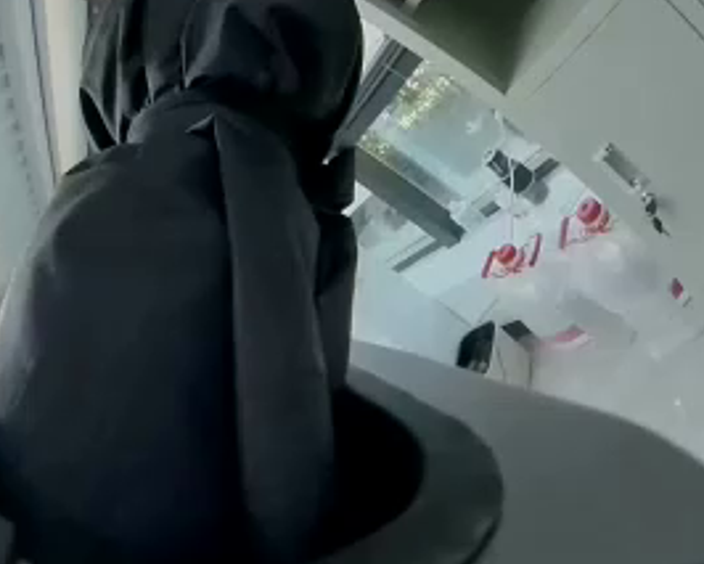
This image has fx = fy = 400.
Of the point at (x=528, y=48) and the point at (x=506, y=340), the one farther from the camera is the point at (x=506, y=340).
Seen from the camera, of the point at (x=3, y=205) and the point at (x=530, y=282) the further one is the point at (x=3, y=205).
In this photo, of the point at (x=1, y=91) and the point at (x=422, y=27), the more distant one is the point at (x=1, y=91).
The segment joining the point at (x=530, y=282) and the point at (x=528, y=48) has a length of 74cm.
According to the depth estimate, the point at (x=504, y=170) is 137cm from the camera.
